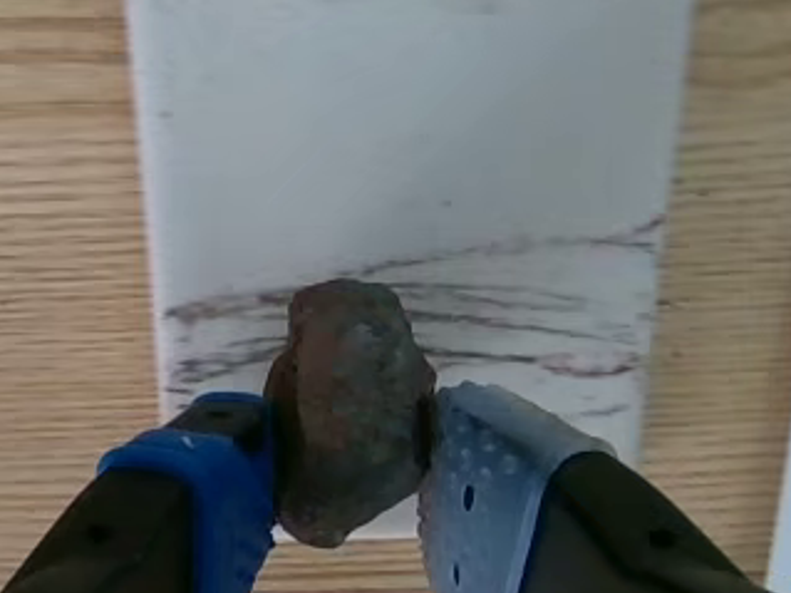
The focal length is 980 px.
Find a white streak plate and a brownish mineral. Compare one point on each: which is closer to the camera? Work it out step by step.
White streak plate: at (415, 90), depth ≈ 10.5 cm
Brownish mineral: at (348, 368), depth ≈ 12.5 cm
Depths: 10.5 < 12.5
Closer: white streak plate
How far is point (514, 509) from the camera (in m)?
0.113
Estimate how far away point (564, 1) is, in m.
0.101
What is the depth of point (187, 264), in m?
0.114
